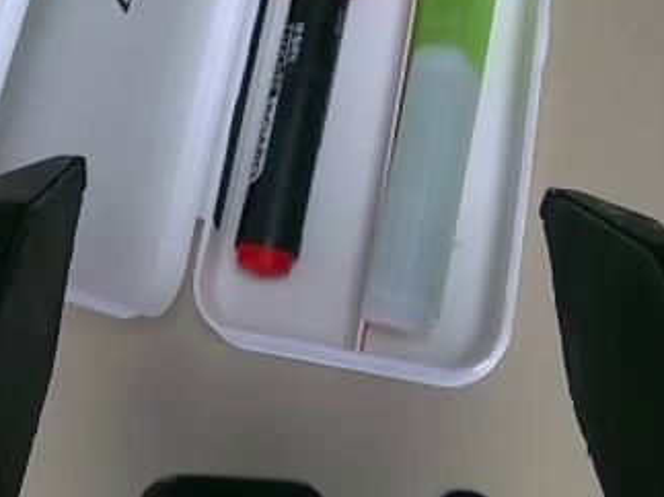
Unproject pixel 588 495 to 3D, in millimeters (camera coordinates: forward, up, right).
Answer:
(209, -60, 62)

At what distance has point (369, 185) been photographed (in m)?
0.235

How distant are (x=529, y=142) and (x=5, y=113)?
0.466 ft

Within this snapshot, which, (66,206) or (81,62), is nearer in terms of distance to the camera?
(66,206)

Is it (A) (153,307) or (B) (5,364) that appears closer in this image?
(B) (5,364)

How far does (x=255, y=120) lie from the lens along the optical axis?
0.241 meters

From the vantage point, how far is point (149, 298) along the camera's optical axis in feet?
0.696

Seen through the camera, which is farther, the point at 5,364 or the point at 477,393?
the point at 477,393

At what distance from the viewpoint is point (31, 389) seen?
99 millimetres

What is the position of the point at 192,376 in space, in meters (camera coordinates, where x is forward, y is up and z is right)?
(0.230, -0.036, -0.040)

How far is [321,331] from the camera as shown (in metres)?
0.228

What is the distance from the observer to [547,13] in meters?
0.238

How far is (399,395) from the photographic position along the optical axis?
0.728ft

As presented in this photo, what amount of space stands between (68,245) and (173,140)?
0.109 meters

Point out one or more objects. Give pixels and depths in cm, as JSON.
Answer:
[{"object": "lime-green highlighter", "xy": [440, 136], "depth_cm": 22.4}, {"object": "red marker", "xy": [297, 83], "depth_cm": 23.3}]

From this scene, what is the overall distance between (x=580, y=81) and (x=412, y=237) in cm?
6.9

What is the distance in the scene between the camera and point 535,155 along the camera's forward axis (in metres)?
0.233
